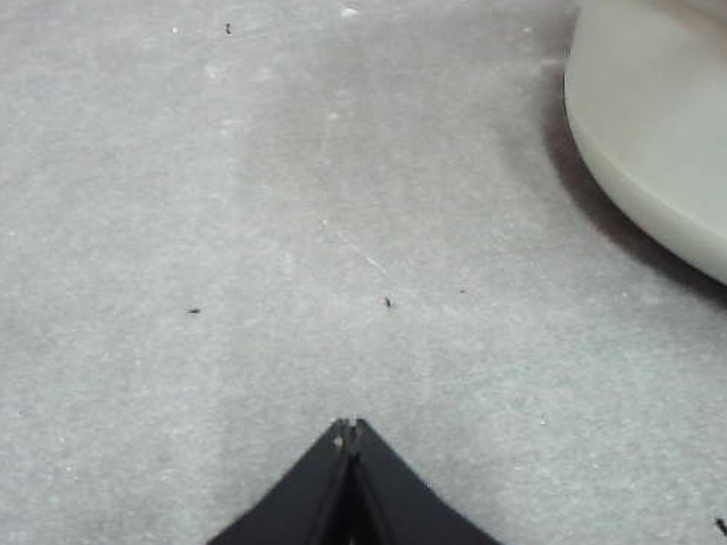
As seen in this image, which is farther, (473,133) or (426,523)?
(473,133)

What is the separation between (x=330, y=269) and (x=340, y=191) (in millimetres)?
52

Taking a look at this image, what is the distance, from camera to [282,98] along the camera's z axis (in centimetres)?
36.5

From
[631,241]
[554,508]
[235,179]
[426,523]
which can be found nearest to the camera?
[426,523]

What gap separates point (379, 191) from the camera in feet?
0.990

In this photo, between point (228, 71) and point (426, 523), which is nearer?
point (426, 523)

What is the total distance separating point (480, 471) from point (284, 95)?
24.2 cm

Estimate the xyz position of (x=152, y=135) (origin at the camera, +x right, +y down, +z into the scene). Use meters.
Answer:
(-0.106, -0.069, 0.341)

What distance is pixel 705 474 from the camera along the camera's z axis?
0.195 m

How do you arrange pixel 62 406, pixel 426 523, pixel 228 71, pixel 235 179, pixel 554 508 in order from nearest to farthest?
pixel 426 523, pixel 554 508, pixel 62 406, pixel 235 179, pixel 228 71

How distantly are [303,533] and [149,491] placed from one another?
12.8 cm

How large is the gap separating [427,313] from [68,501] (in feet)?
0.436

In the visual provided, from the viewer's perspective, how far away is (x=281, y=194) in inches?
11.89

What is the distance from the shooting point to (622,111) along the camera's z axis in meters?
0.240

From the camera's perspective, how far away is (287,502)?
0.307 ft

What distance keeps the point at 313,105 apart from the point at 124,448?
21.5 centimetres

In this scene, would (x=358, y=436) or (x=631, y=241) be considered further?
(x=631, y=241)

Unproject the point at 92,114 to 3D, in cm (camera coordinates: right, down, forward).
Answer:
(-14.3, -8.3, 35.8)

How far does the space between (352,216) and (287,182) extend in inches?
1.57

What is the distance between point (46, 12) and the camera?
460mm

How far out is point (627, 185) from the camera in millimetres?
248

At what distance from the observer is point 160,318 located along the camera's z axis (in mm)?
248

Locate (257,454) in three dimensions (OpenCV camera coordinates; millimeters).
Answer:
(-33, 56, 205)
